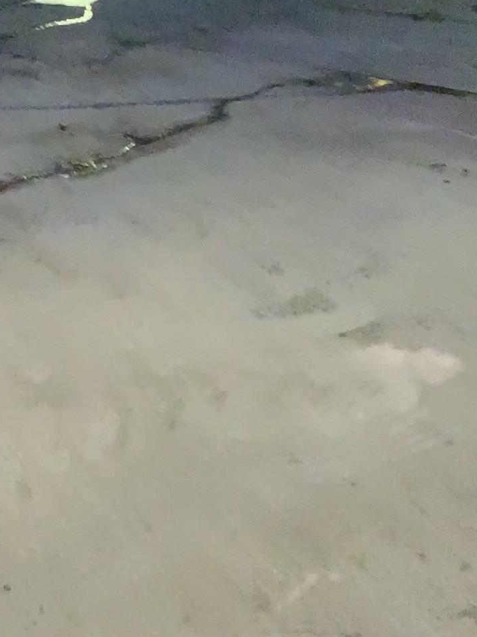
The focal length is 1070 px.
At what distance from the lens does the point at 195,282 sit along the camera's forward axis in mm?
3085

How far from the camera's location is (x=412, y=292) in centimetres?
304

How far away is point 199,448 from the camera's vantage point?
2400mm

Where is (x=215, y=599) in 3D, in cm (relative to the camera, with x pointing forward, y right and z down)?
(198, -4, 51)

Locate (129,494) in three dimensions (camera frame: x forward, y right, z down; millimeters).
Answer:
(2249, -227, 364)

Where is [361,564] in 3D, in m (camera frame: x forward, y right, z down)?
(2.08, 0.23, 0.46)

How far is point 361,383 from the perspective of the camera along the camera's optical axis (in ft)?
8.66

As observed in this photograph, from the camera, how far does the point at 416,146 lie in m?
4.08

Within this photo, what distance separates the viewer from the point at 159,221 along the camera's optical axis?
11.3ft

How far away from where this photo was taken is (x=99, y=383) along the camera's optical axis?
103 inches

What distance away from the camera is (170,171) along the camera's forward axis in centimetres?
383

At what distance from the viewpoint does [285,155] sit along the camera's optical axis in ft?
13.0
